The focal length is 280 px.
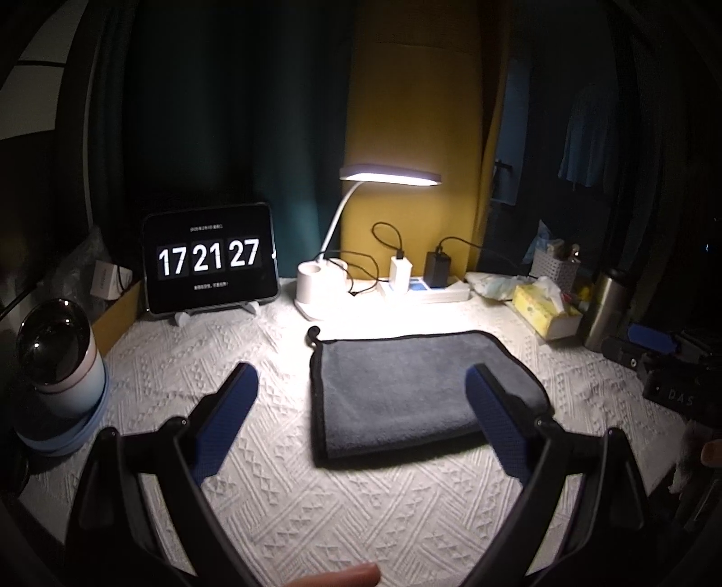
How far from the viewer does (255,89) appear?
37.0 centimetres

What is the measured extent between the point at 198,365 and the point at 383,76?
1.797 feet

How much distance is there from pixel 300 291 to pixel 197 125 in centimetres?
37.6

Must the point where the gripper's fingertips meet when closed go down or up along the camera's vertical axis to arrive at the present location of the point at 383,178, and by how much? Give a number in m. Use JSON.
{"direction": "up", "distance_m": 0.181}

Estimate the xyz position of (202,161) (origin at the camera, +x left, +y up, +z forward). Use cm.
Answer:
(29.3, 24.3, 41.7)

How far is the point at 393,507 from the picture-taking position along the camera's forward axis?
19.6cm

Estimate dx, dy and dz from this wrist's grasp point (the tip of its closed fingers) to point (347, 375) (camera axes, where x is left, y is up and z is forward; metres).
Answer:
(0.015, -0.073, 0.213)

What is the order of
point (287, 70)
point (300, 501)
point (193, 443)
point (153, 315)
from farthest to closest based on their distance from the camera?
point (153, 315) → point (287, 70) → point (300, 501) → point (193, 443)

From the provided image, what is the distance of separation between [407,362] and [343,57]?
0.532 meters

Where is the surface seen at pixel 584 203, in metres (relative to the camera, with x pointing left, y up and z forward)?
(-1.571, 0.609, 1.382)

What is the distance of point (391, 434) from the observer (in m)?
0.251

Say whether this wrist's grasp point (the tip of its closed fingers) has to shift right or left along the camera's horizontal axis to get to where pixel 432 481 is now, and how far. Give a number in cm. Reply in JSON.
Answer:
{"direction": "right", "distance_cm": 7.3}

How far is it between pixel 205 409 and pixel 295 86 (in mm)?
503

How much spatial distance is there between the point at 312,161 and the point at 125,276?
1.289ft

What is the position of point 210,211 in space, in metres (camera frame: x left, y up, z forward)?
(0.272, 0.146, 0.439)

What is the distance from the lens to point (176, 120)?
35.6 cm

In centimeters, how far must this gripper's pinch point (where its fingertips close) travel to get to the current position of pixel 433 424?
18.6

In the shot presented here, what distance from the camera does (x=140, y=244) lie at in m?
0.388

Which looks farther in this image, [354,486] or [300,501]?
[354,486]

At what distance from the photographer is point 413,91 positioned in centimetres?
38.5

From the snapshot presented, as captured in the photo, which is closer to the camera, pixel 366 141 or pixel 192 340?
pixel 192 340

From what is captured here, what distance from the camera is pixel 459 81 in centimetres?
36.4

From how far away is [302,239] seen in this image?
0.531 metres

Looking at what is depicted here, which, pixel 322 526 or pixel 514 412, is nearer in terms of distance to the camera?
pixel 514 412

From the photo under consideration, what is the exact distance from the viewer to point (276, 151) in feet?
1.441

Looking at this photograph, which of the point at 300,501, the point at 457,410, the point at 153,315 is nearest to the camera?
the point at 300,501

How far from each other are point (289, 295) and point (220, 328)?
6.17 inches
